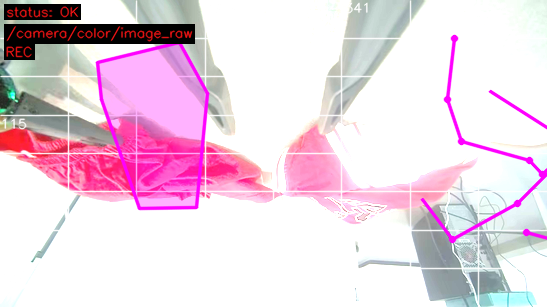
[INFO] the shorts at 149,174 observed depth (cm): 23.6
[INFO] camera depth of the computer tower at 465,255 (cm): 100.0
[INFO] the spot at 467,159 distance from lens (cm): 31.0
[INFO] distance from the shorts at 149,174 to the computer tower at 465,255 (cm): 140.0
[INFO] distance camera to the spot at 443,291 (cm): 109.5
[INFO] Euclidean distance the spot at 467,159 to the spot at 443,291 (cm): 123.1
